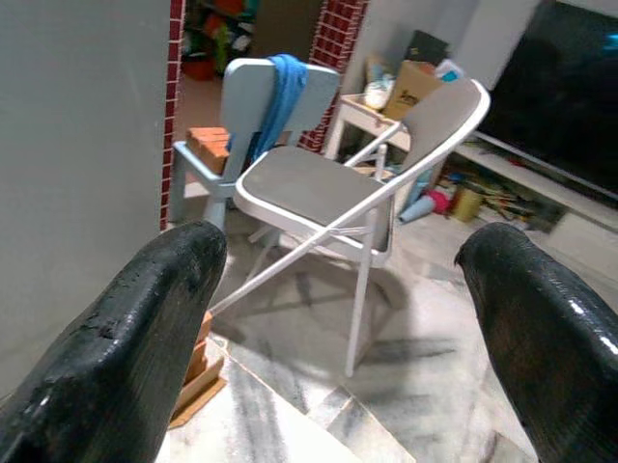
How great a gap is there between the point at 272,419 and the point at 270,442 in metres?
0.052

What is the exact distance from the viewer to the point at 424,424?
1.001 meters

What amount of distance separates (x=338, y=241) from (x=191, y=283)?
777 millimetres

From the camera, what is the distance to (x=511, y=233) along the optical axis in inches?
3.47

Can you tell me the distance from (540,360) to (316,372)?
3.424 ft

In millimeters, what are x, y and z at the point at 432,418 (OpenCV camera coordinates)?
(333, 506, 1024)

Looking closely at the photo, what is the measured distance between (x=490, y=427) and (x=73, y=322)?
1.236 m

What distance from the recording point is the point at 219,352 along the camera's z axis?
101.9cm

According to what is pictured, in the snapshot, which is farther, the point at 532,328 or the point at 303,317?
the point at 303,317

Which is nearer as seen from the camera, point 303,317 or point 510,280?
point 510,280

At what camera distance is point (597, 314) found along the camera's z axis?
0.062 meters

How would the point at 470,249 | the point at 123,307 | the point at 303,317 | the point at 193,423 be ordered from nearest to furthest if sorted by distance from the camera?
the point at 123,307 < the point at 470,249 < the point at 193,423 < the point at 303,317

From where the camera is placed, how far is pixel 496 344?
83mm

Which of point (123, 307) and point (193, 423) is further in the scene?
point (193, 423)

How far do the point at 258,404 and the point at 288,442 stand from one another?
11.1 centimetres

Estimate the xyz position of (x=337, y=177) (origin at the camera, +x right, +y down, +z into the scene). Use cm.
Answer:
(8.0, -13.8, 103.9)

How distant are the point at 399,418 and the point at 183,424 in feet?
1.766

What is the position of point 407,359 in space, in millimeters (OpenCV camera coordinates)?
(300, 393, 1157)

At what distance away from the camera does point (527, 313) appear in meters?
0.072

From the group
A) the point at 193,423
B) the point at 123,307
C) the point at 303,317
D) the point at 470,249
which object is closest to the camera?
the point at 123,307

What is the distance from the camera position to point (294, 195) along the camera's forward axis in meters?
0.924

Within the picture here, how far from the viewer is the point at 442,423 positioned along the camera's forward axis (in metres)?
1.016

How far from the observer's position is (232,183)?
1.150 metres
